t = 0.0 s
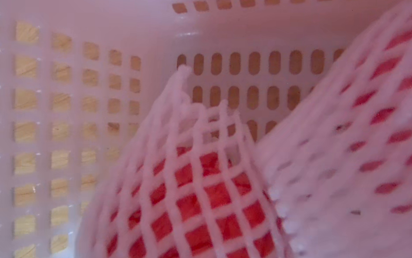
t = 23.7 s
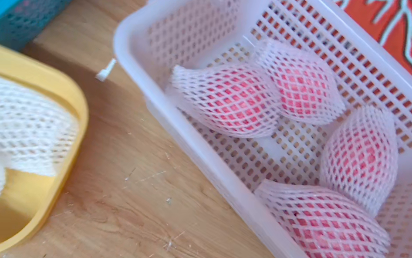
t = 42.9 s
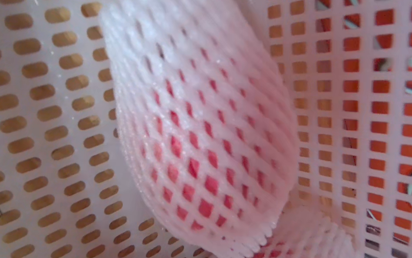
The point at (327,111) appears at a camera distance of 184mm.
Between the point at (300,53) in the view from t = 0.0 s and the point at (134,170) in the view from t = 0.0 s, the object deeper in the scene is the point at (300,53) in the view from t = 0.0 s.
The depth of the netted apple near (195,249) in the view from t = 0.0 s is 82mm.
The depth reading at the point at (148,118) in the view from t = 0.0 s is 105mm.
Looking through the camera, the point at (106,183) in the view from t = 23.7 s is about 307mm away.
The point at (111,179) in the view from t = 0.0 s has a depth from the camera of 97mm.
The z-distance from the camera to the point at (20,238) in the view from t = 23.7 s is 207mm.
